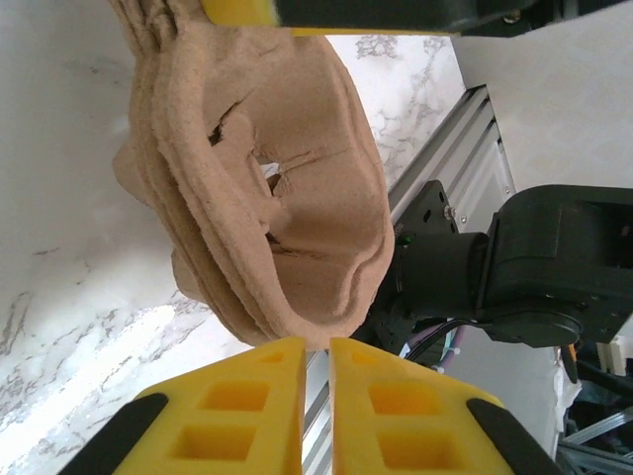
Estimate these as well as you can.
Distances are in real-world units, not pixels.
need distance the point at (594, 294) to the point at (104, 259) 22.3 cm.
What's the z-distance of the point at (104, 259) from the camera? 15.3 cm.
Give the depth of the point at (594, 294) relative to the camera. 18.6 cm.
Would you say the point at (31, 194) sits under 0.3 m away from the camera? Yes.
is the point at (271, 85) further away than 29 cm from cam No.
